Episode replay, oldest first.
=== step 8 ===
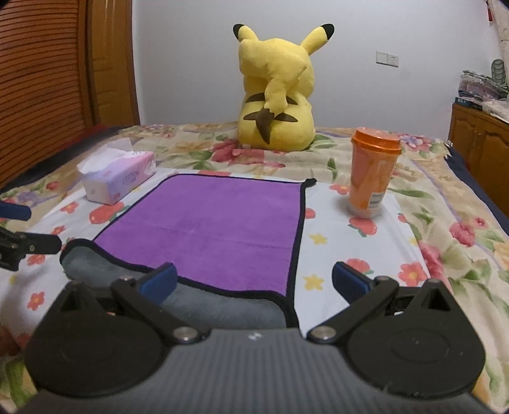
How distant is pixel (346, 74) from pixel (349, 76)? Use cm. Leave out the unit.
2.5
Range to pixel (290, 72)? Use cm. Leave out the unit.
54.1
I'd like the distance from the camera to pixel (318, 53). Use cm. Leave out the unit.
128.6
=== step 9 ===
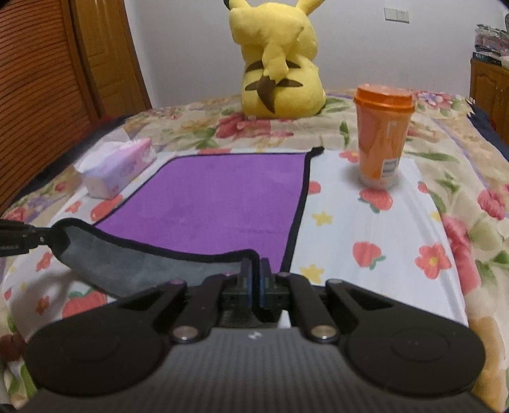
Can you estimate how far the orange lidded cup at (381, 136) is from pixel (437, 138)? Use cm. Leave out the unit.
34.5
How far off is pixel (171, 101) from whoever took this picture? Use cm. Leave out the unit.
174.0
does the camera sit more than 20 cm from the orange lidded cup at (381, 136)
Yes.
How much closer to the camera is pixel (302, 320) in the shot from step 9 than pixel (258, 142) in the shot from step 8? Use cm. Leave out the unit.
59.1
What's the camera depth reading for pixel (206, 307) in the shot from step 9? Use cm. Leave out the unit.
6.9
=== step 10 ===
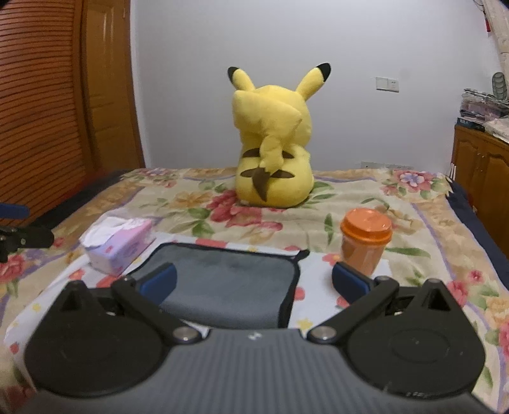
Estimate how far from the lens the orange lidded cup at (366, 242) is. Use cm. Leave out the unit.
29.5
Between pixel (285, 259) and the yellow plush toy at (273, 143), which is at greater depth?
yellow plush toy at (273, 143)
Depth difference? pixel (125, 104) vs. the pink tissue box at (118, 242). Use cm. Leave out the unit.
115.1
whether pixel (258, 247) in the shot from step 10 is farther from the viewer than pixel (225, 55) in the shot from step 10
No.
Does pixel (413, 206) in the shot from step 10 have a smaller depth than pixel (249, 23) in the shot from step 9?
No.
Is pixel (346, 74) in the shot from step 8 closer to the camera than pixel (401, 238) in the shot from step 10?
No.
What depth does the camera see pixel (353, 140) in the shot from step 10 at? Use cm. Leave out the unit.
148.1
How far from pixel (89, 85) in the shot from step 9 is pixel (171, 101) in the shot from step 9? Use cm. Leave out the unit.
109.4
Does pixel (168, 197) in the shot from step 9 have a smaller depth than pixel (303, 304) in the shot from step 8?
No.
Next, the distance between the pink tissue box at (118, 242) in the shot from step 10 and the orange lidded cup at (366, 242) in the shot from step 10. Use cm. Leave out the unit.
45.4
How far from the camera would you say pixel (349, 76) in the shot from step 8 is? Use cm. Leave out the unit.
131.9
